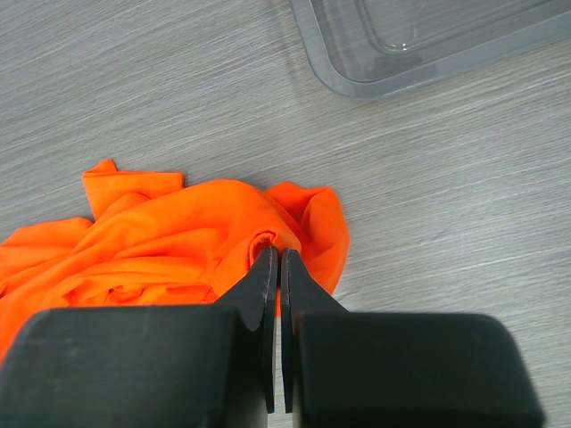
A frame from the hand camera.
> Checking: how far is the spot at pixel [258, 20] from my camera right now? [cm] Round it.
35 centimeters.
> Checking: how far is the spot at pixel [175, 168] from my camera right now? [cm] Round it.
36 centimeters.
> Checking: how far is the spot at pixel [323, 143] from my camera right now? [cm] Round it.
33 centimeters.
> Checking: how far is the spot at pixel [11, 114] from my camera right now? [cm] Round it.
40 centimeters.
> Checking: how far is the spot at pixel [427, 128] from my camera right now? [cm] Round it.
31 centimeters.
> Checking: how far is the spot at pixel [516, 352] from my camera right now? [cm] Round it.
3 centimeters.
